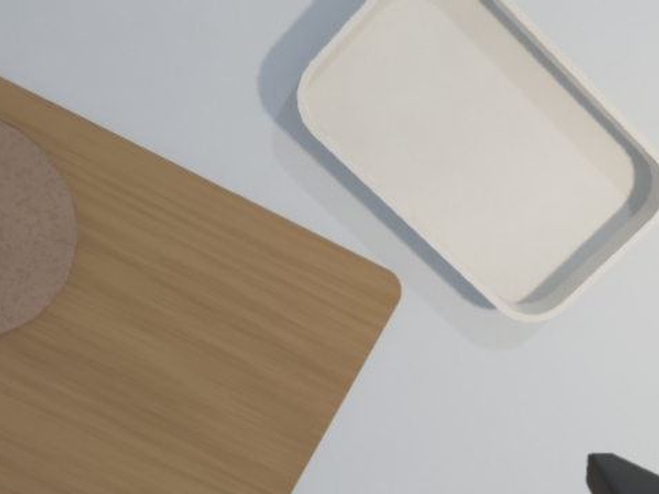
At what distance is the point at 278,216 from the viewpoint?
366mm

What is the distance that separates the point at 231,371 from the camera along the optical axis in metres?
0.383

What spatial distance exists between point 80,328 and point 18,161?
0.252 ft

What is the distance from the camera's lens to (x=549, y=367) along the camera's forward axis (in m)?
0.387

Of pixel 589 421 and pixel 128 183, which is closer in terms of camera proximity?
pixel 128 183

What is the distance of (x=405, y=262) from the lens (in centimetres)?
37.3

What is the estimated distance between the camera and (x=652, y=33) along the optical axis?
1.150ft

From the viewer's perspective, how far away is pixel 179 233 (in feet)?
1.204

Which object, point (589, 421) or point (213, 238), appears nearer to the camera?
point (213, 238)

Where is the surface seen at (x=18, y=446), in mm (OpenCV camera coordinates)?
(-141, 91, 391)

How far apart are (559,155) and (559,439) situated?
131 mm

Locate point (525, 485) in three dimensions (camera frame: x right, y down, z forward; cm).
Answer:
(9.0, 11.0, 40.1)

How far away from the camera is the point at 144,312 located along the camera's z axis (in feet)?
1.232

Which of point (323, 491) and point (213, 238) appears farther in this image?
point (323, 491)

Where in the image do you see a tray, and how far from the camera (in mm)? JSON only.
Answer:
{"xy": [486, 146], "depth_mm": 358}

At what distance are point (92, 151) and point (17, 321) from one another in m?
0.082

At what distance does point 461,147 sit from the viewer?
0.358m

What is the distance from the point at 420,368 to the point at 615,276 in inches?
3.68
